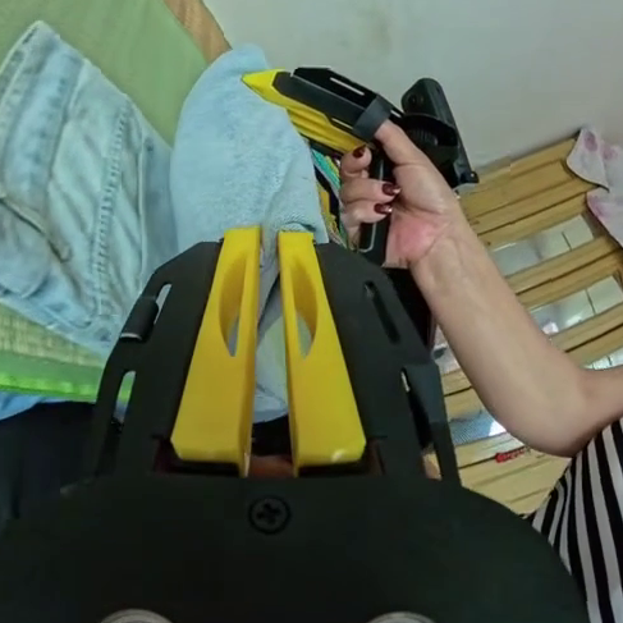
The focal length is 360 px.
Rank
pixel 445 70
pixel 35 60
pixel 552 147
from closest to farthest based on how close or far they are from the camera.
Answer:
pixel 35 60 → pixel 445 70 → pixel 552 147

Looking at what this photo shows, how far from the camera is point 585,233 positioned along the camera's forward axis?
1.725m

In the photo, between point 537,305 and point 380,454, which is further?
point 537,305

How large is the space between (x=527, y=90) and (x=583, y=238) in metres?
0.914

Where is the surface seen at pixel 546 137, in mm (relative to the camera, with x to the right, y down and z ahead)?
(1417, -941, 1705)

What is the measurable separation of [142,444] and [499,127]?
2.048m

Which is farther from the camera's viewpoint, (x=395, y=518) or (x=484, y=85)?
(x=484, y=85)

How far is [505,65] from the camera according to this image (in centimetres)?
118.5

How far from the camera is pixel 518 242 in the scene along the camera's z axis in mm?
1879

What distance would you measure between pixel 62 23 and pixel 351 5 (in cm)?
96.8

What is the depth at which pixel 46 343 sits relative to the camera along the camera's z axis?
8.81 inches

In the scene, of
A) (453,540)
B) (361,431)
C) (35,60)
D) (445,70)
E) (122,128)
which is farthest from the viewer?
(445,70)

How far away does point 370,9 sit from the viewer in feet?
2.937

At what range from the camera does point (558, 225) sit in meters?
1.788

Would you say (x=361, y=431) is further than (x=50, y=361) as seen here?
No

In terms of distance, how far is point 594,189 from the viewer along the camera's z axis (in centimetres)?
169.0

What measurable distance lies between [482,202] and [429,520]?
222.5 cm

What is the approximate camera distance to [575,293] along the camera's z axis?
5.688ft

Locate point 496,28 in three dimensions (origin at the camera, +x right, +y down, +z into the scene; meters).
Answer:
(0.754, -1.028, 1.000)

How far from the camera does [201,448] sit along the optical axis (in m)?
0.067

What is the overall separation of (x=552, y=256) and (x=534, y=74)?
39.27 inches

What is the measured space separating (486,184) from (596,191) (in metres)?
0.703

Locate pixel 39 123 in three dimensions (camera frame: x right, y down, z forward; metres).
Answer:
(-0.235, -0.154, 0.223)
